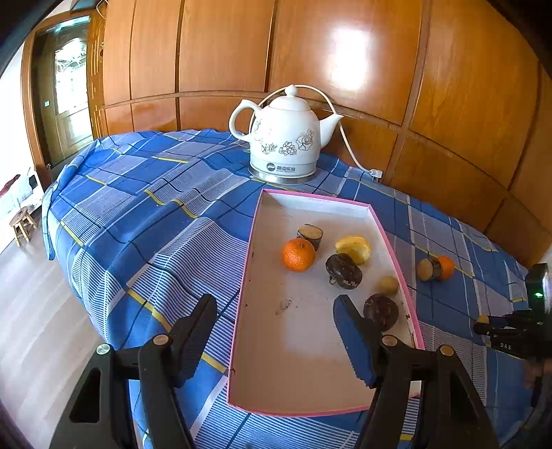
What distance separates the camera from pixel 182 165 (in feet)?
1.374

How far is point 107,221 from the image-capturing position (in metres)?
0.274

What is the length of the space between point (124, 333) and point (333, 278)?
247 mm

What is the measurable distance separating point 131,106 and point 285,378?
121.1cm

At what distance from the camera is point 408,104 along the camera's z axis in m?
0.362

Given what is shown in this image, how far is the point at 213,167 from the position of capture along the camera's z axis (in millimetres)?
445

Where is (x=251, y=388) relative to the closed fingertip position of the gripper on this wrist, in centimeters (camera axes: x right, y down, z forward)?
(-2.0, 9.4, 2.2)

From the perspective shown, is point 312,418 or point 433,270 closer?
point 312,418

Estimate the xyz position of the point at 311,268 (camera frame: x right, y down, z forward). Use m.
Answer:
(0.047, 0.034, 0.263)

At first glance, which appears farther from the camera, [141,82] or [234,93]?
[141,82]

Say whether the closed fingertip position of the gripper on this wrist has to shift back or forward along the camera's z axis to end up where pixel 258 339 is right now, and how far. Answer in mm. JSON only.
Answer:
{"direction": "forward", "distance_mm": 60}

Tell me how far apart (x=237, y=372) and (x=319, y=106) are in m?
0.591

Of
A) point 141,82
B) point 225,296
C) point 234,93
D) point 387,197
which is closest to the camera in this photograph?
point 225,296

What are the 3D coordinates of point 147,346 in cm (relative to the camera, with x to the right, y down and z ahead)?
(-5.0, 4.1, 6.5)

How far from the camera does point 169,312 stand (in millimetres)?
192

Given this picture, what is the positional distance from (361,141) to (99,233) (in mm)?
612

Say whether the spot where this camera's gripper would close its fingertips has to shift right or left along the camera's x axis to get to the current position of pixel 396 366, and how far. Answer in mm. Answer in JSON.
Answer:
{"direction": "right", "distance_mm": 44}

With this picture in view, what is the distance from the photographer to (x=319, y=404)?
0.145 meters

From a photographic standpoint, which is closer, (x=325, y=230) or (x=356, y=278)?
(x=356, y=278)

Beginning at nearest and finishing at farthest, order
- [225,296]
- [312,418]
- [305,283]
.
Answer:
[312,418], [225,296], [305,283]

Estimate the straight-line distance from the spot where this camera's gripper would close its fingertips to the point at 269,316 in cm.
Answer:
9.1

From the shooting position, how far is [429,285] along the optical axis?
0.873 ft

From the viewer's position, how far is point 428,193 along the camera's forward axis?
467 millimetres

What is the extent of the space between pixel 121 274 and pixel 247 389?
0.643ft

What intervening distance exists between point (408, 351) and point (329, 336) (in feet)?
0.473

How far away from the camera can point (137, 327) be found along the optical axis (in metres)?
0.183

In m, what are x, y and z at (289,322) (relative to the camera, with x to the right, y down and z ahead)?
(0.015, 0.084, 0.207)
